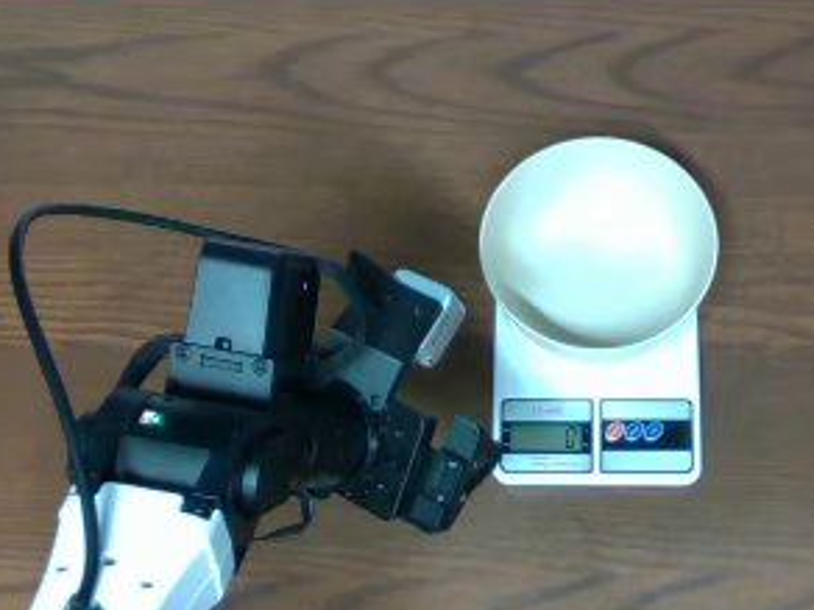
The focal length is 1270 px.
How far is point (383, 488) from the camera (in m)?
0.69
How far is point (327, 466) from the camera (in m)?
0.66
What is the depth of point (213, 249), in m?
0.58
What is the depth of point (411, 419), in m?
0.68
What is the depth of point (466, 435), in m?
0.70
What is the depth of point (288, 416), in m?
0.63
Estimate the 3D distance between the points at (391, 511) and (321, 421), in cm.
7.1
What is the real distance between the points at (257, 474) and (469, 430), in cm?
17.6
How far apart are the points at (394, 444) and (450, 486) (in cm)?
3.8
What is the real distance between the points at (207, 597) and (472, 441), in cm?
20.4
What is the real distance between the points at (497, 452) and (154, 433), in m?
0.26
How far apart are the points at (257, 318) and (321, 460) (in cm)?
9.8
